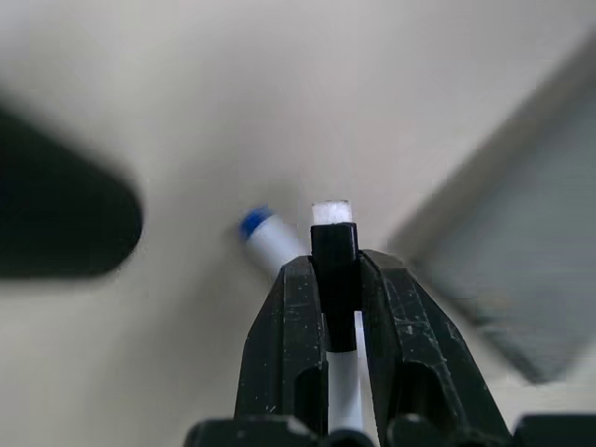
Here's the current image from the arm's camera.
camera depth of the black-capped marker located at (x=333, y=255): 9.7 cm
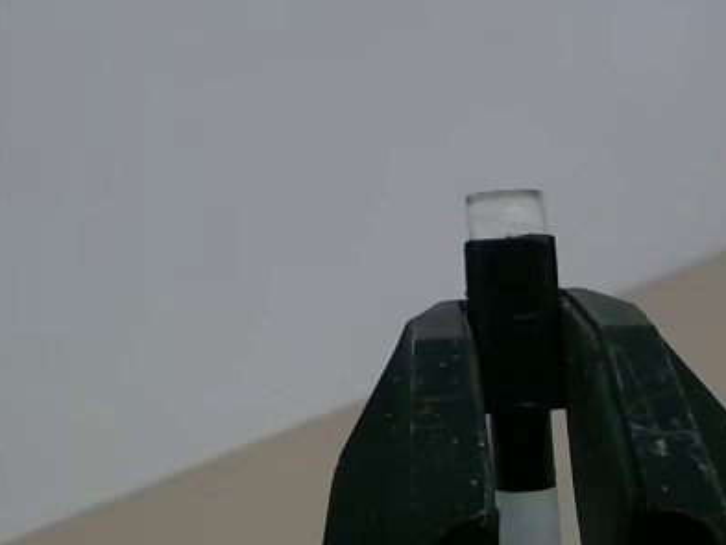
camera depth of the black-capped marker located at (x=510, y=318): 9.5 cm
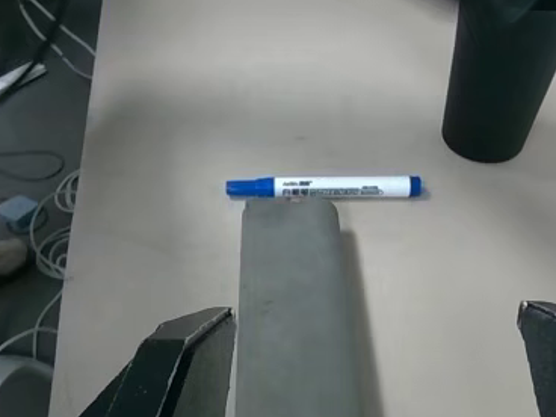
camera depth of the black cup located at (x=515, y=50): 34.6 cm
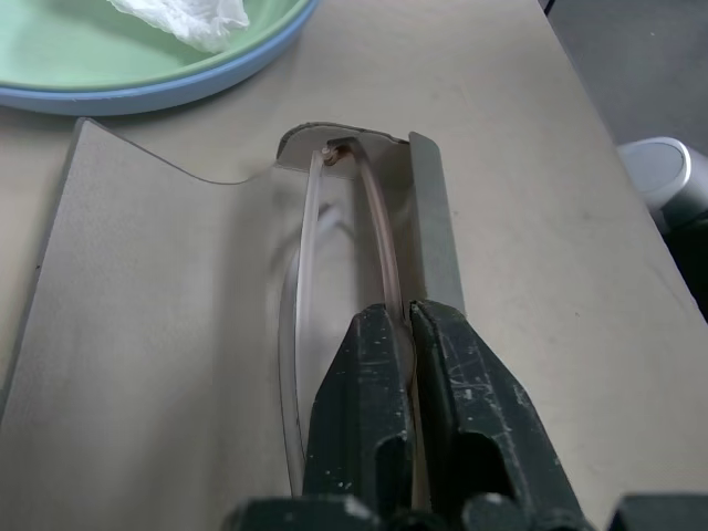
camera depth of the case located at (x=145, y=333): 13.4 cm
